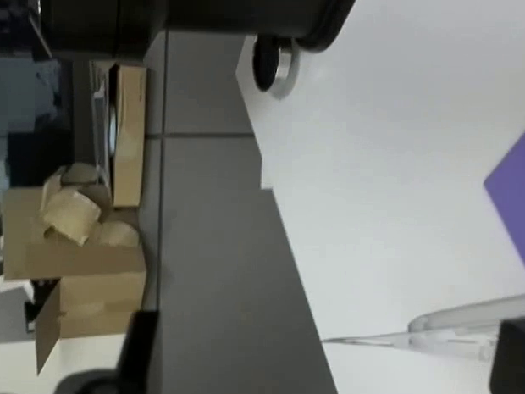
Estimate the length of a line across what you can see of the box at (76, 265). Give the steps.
Real span ≈ 40.8 cm
Endpoints: (47, 182), (101, 334)
Span in the image = √((101 − 47)² + (334 − 182)²) = 161 px
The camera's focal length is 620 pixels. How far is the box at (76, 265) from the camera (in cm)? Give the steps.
Depth = focal length × real span / span in the image = 620 × 40.8 / 161 = 157.1 cm
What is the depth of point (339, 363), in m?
0.697
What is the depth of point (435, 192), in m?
0.518
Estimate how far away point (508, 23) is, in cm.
43.1
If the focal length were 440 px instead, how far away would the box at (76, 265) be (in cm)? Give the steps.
Depth = focal length × real span / span in the image = 440 × 40.8 / 161 = 111.5 cm
